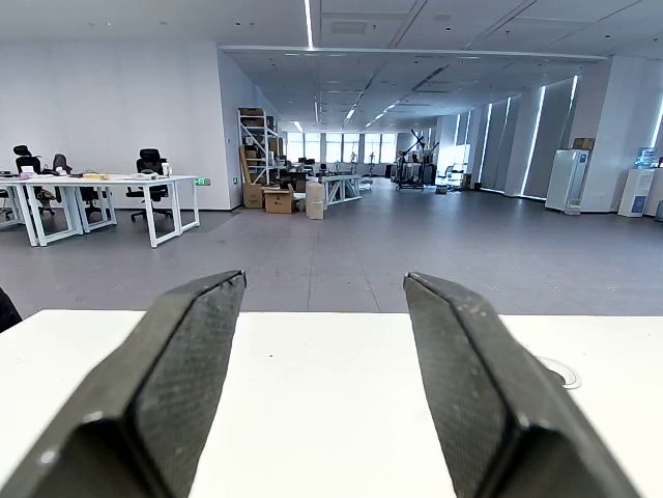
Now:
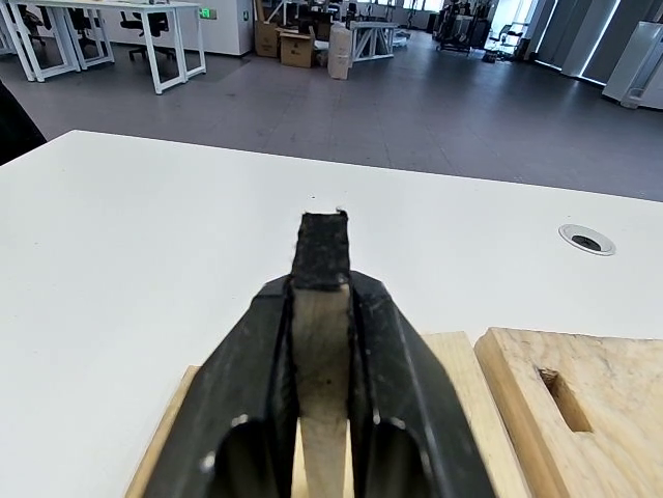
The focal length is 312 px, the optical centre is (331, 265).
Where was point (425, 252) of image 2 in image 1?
[385, 411]
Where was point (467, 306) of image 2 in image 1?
[434, 482]
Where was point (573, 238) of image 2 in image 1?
hidden
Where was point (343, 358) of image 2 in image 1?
moved
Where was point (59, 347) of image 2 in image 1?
out of view
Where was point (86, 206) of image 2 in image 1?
[32, 399]
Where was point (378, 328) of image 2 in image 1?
on the gripper
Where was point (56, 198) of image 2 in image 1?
[5, 392]
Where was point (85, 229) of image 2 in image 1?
[24, 429]
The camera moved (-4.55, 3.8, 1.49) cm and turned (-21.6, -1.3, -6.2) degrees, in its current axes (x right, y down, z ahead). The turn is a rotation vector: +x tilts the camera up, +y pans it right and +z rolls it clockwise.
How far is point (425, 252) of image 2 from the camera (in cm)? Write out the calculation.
Match in image 1: (385, 411)
Lens distortion: small
With the camera's turn undone = (385, 411) rotated by (21.6, 1.3, 6.2) degrees = (378, 289)
Disparity in x = 378 − 425 = -47 px
Pixels from centre = 378 − 331 = 47 px
Depth = (focal length × move right − pixels from centre × move ahead) / disparity = (312 × (-4.55) − 47 × 1.49) / (-47) = (-1419.6 − 70.03) / (-47) = -1489.63 / (-47) = 31.7 cm
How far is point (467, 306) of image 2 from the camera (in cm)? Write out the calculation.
Match in image 1: (434, 482)
Lens distortion: small
With the camera's turn undone = (434, 482) rotated by (21.6, 1.3, 6.2) degrees = (410, 347)
Disparity in x = 410 − 467 = -57 px
Pixels from centre = 410 − 331 = 79 px
Depth = (focal length × move right − pixels from centre × move ahead) / disparity = (312 × (-4.55) − 79 × 1.49) / (-57) = (-1419.6 − 117.71) / (-57) = -1537.31 / (-57) = 27.0 cm
